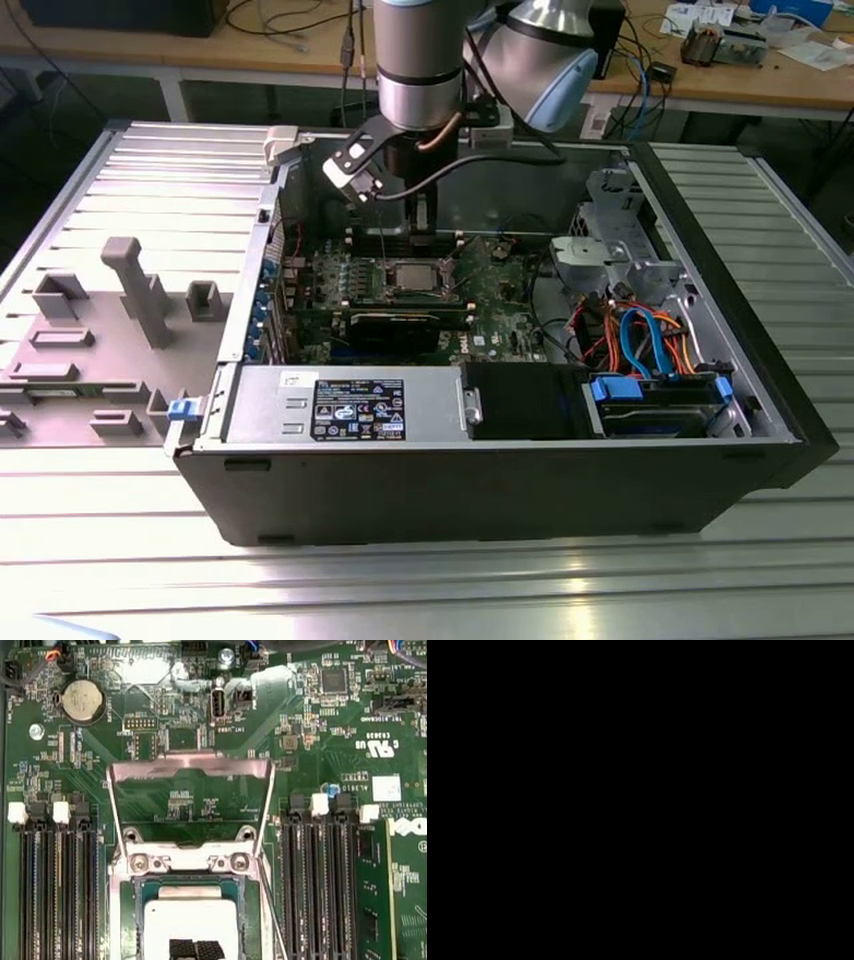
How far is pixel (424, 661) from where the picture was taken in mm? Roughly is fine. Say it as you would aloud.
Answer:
Two hundred seven millimetres
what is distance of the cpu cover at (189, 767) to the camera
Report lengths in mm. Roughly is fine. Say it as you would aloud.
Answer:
Two hundred five millimetres
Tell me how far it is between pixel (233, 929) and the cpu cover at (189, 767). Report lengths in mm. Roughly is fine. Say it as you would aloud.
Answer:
Seventy-six millimetres
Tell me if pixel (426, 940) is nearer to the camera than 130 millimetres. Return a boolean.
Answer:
False
